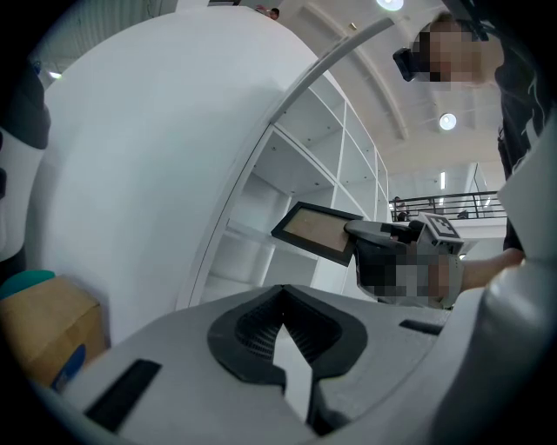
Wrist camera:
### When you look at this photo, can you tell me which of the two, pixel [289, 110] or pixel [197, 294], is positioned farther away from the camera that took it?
pixel [289, 110]

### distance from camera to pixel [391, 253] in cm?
~16.2 cm

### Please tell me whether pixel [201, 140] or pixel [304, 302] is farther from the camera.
pixel [201, 140]

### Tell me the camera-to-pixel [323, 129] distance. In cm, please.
~53.3 cm

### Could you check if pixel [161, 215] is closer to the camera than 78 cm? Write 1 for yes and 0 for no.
1

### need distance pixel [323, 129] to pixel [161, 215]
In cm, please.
~74.5 cm

